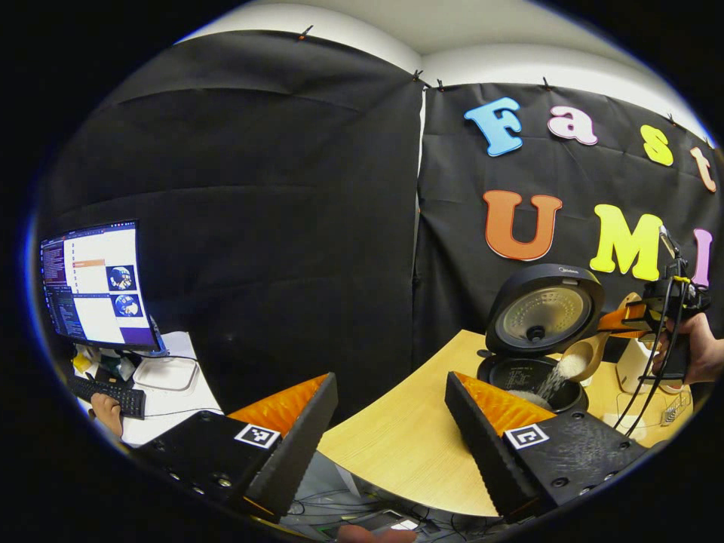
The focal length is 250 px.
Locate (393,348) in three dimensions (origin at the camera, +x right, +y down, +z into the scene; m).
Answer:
(0.141, 0.417, 1.091)

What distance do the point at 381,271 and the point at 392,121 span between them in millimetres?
754

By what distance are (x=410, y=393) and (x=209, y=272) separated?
677 millimetres

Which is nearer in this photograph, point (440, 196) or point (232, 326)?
point (232, 326)

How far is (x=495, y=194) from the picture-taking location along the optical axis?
2.682 ft

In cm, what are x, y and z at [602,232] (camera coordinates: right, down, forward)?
(89.7, -17.6, 55.6)

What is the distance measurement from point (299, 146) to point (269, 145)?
4.12 inches

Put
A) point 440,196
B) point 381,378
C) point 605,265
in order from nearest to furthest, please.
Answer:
point 605,265, point 440,196, point 381,378

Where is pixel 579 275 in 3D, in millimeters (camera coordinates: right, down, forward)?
(323, 7, 251)

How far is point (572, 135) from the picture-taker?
0.544 m

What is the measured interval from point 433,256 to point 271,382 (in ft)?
2.938

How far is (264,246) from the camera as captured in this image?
0.720 m

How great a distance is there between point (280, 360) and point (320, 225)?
22.32 inches

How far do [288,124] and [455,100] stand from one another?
0.841m

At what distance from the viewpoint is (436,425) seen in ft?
1.248

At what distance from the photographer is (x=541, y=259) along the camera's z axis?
0.729 metres

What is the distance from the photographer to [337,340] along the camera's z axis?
92.5 centimetres

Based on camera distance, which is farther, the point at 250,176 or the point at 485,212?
the point at 485,212

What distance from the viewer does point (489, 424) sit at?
75 mm

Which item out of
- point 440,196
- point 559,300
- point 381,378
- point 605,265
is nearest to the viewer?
point 559,300

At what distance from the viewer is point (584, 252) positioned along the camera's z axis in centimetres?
61.6

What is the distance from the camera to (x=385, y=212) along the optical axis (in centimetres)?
93.9

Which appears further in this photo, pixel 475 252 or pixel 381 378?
pixel 381 378
